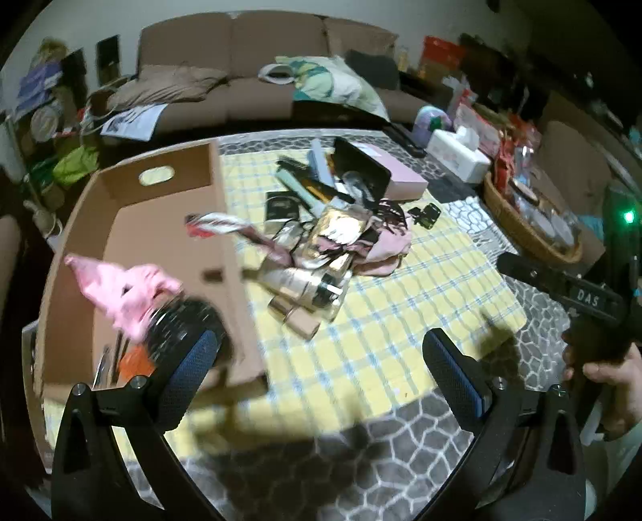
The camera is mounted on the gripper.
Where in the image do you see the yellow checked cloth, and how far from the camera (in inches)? <385, 321>, 11 in
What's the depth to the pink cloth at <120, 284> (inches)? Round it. 9
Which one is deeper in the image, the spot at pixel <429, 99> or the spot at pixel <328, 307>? spot at pixel <429, 99>
